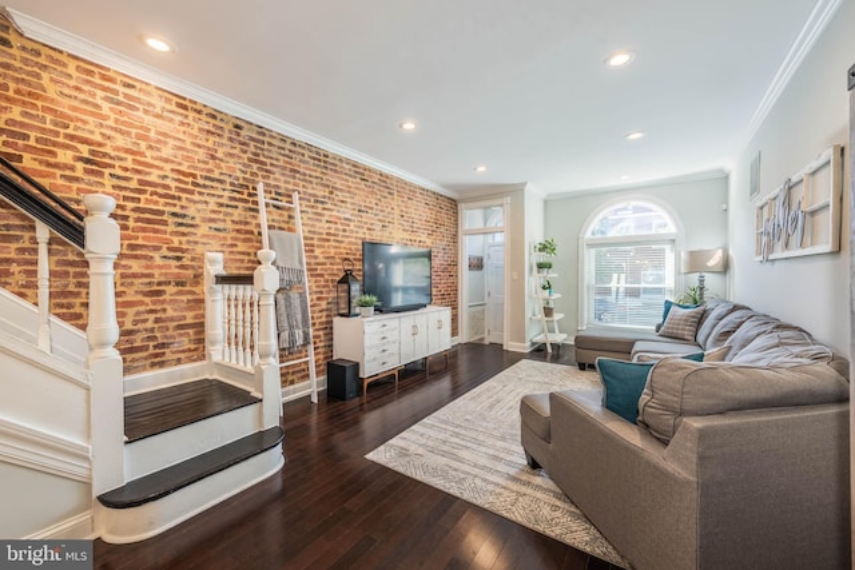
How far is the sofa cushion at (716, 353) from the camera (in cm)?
185.1
